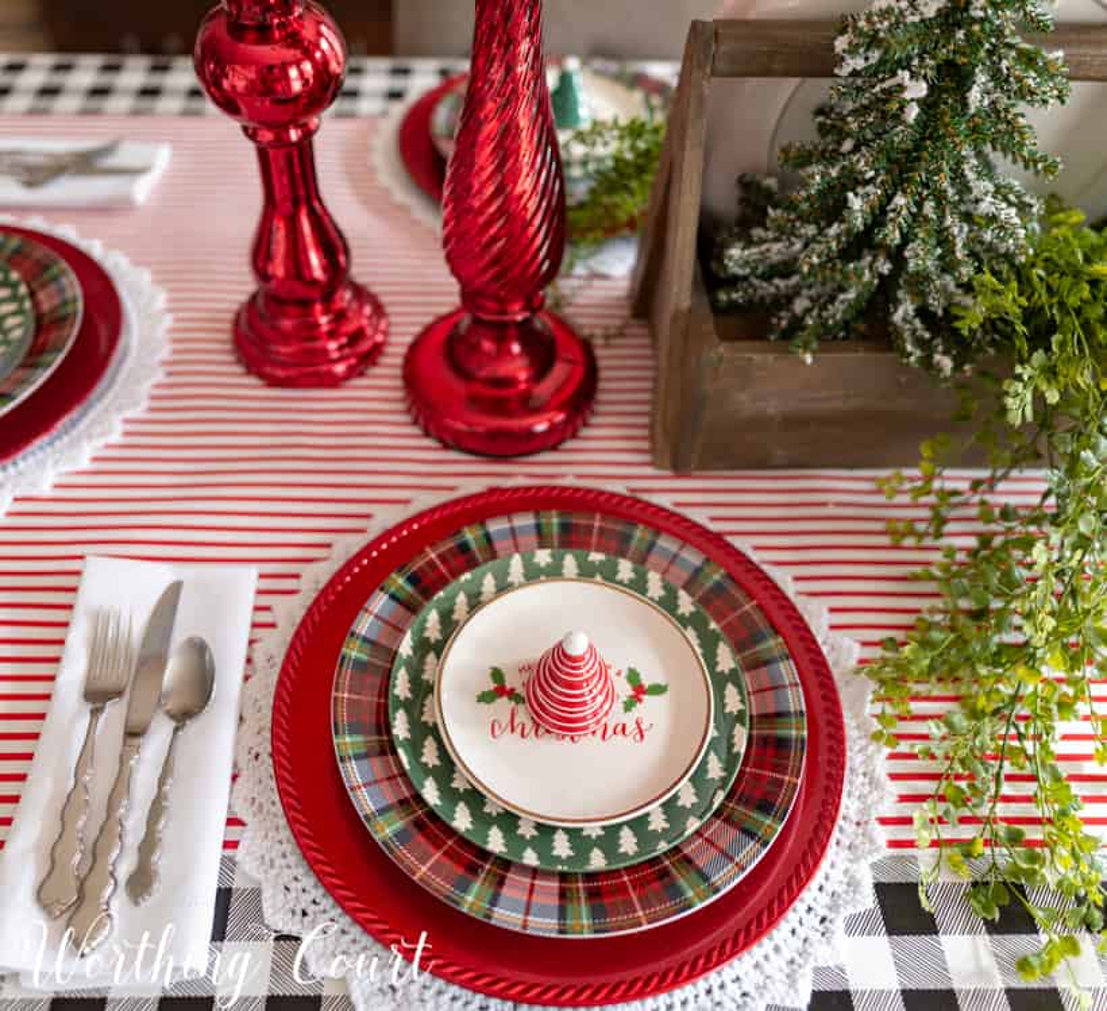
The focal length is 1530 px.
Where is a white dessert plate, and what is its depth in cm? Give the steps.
Pixel: (600, 755)
Endpoints: (438, 679), (710, 730)
Size in the image = sqrt((710 - 438)^2 + (730 - 679)^2) = 277 px
Real size ≈ 16.0 cm
Distance = focal length * real size / size in the image = 1530 * 16.0 / 277 = 88.4 cm
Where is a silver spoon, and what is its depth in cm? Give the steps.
Pixel: (181, 712)
Endpoints: (135, 903), (197, 636)
Size in the image = sqrt((197 - 135)^2 + (903 - 636)^2) = 274 px
Real size ≈ 16.4 cm
Distance = focal length * real size / size in the image = 1530 * 16.4 / 274 = 91.6 cm
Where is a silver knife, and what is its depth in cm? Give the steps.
Pixel: (137, 725)
Endpoints: (83, 954), (172, 585)
Size in the image = sqrt((172 - 83)^2 + (954 - 585)^2) = 380 px
Real size ≈ 21.5 cm
Distance = focal length * real size / size in the image = 1530 * 21.5 / 380 = 86.6 cm
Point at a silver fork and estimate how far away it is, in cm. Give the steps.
Pixel: (76, 802)
Endpoints: (54, 915), (116, 610)
Size in the image = sqrt((116 - 54)^2 + (915 - 610)^2) = 311 px
Real size ≈ 17.9 cm
Distance = focal length * real size / size in the image = 1530 * 17.9 / 311 = 88.1 cm
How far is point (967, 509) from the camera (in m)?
1.07
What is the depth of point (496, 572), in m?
0.95
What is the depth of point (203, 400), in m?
1.11
